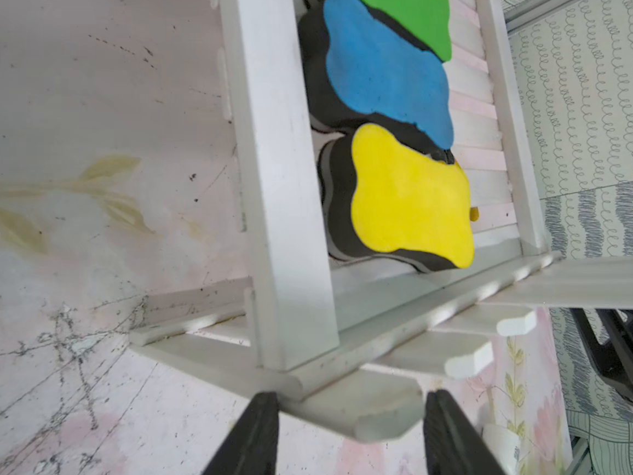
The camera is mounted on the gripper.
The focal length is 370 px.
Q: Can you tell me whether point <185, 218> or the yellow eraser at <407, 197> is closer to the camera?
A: yellow eraser at <407, 197>
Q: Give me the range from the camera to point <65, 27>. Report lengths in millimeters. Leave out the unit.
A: 200
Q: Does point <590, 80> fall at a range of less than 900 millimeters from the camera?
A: yes
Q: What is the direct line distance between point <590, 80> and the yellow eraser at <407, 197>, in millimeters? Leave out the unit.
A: 674
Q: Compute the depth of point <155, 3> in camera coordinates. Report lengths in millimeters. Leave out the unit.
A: 229
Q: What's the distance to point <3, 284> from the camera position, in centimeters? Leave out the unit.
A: 17.8
